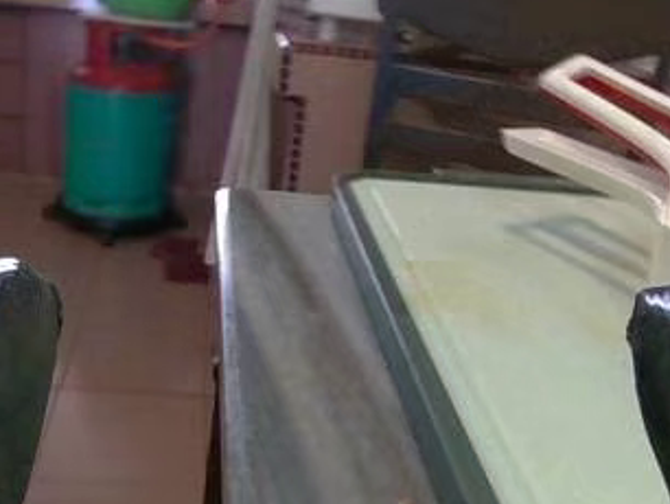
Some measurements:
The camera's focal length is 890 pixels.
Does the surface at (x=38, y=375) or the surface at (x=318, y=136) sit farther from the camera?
surface at (x=318, y=136)
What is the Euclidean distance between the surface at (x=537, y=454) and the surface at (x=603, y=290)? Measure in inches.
6.3
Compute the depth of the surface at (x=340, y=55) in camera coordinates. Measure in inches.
49.8
